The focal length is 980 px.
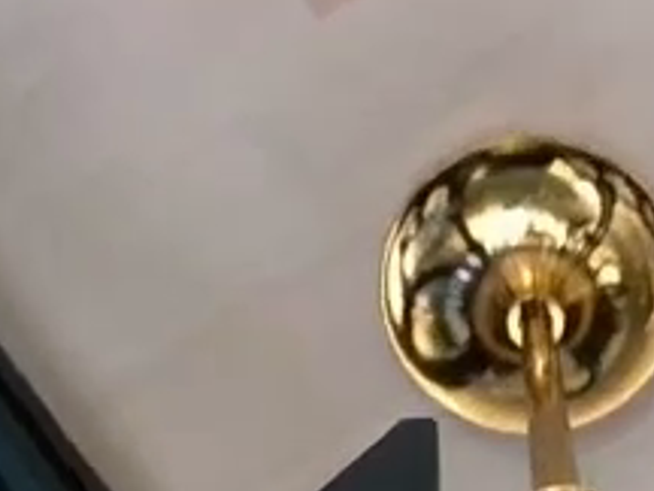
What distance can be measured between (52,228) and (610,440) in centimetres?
13.5

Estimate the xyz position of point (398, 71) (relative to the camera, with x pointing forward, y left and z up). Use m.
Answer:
(0.209, -0.016, 0.037)

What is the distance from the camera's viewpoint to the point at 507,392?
20.4cm

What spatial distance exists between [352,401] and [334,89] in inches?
2.78

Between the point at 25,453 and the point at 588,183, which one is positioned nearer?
the point at 588,183

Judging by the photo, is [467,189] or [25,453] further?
[25,453]

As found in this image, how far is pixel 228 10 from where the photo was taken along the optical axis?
0.214m

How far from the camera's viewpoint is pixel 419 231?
211mm

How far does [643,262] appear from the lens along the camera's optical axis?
0.656 feet

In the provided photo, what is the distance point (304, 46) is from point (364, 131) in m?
0.022

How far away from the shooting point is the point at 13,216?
0.762 ft

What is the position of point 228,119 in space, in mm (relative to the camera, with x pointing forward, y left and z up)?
(218, 20, 27)

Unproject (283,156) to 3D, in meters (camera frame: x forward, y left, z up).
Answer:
(0.218, 0.009, 0.019)

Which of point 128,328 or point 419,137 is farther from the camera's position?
point 128,328

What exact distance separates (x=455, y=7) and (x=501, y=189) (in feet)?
0.127

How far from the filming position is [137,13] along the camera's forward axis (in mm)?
217

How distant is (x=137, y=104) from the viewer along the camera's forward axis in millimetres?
221

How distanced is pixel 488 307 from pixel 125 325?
0.278 feet

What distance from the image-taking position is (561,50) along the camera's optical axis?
20.2 cm

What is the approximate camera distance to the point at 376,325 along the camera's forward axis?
22.2 cm

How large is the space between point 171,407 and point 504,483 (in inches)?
3.14
